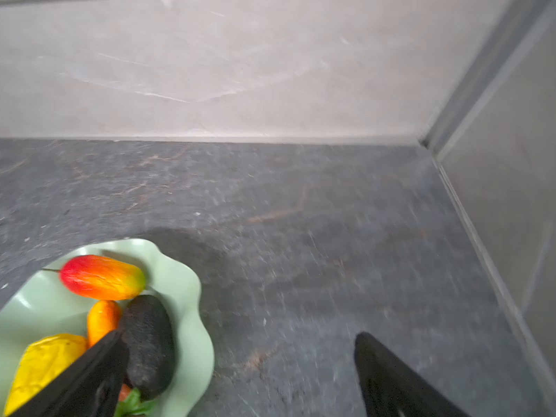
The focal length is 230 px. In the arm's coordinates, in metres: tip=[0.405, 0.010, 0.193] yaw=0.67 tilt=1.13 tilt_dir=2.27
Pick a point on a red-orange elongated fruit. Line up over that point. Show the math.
Red-orange elongated fruit: pixel (103, 277)
Spot straight below the gripper: (255, 376)
Gap right in the picture ≈ -0.149 m
Gap up in the picture ≈ 0.077 m
Picture right, in the arm's axes = (cos(yaw), sin(yaw)) = (cos(0.67), sin(0.67)) = (0.784, 0.621)
Picture up, in the arm's axes = (-sin(yaw), cos(yaw)) = (-0.621, 0.784)
Move = gap right · picture right + gap up · picture up = -0.149 · (0.784, 0.621) + 0.077 · (-0.621, 0.784) = (-0.165, -0.032) m
Target = tip + move = (0.405, 0.010) + (-0.165, -0.032) = (0.240, -0.022) m
Length of the move = √((-0.165)² + (-0.032)²) = 0.168 m
Lined up already (within 0.02 m)? 0.168 ≥ 0.02, so no
